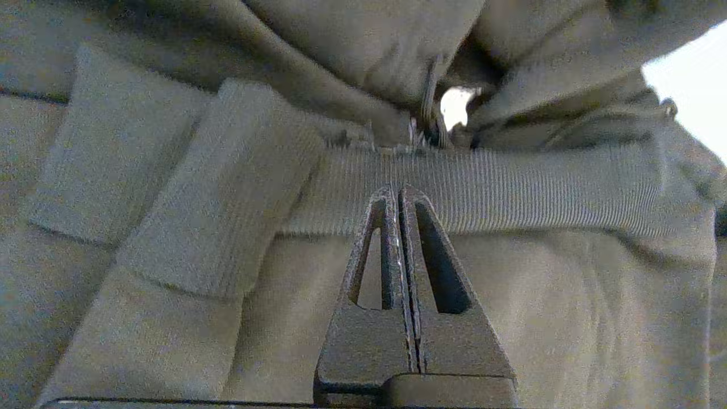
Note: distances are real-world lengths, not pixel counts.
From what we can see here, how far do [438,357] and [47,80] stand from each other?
0.165 metres

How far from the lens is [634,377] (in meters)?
0.218

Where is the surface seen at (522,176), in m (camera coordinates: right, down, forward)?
(0.071, -0.015, 0.166)

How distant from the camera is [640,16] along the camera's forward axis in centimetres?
19.9

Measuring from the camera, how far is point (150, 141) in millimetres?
127

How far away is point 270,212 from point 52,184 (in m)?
0.072

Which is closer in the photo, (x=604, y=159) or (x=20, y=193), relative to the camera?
(x=20, y=193)

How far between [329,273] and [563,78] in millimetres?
148

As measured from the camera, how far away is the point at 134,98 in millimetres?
127

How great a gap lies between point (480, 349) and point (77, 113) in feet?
0.476

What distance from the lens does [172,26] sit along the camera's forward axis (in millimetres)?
141

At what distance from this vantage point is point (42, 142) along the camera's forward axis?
132 millimetres

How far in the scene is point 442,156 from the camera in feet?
0.529

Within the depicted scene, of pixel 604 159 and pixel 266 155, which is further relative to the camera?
pixel 604 159

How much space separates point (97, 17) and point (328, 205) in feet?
0.363

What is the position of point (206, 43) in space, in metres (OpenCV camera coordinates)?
(-0.063, -0.066, 0.147)

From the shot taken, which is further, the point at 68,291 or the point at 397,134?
the point at 397,134

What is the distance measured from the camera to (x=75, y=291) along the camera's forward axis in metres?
0.122

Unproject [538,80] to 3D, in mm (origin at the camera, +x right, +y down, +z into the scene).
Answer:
(86, -64, 182)

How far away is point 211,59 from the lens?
0.494 ft
